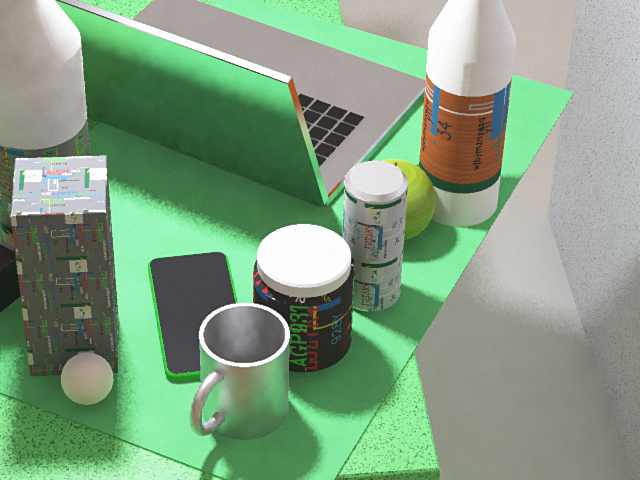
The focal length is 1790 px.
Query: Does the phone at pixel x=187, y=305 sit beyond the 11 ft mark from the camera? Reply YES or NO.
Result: NO.
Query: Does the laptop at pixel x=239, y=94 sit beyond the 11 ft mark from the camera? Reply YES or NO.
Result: NO.
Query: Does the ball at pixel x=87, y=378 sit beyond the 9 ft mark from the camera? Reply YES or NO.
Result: NO.
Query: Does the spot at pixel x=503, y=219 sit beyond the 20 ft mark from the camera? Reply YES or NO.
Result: NO.
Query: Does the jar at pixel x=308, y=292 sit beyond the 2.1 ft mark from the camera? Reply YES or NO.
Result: YES.
